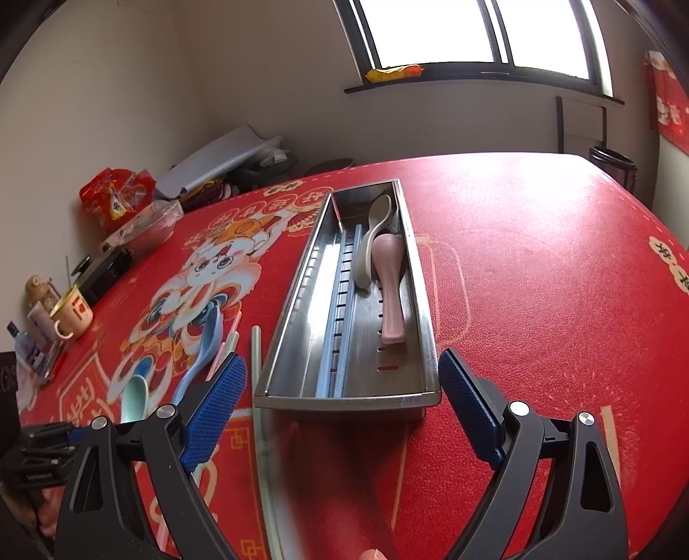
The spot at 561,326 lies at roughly 14.3 cm from the camera.
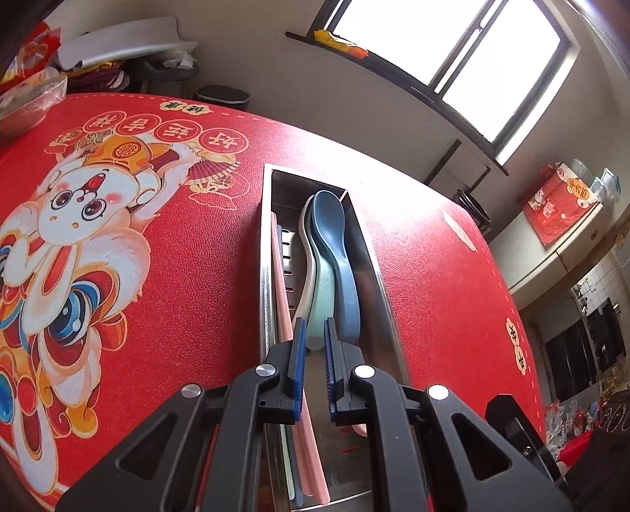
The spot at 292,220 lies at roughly 24.3 cm from the camera.
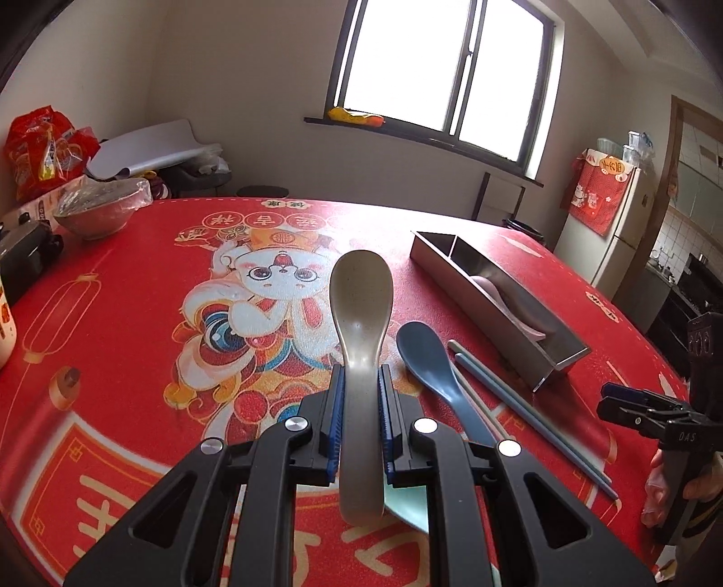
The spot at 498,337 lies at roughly 26.1 cm from the camera.
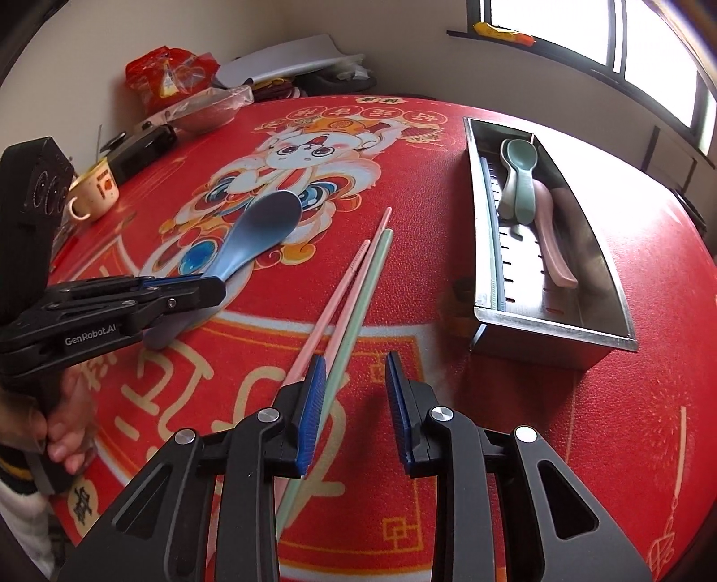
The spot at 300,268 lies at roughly 18.1 cm from the camera.
